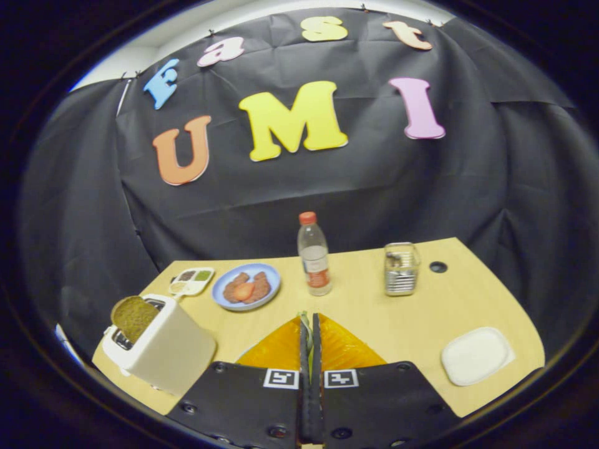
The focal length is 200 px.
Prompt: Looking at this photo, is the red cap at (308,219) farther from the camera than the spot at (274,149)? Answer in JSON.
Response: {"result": false}

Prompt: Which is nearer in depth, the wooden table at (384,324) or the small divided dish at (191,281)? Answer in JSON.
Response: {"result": "wooden table"}

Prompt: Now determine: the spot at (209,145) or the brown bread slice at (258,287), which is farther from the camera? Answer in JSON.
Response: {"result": "spot at (209,145)"}

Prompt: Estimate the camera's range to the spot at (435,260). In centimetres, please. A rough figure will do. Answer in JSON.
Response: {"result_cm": 48}

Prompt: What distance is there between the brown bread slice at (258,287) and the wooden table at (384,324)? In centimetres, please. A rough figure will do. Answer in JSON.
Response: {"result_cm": 34}

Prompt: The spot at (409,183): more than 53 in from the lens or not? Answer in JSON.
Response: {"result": false}

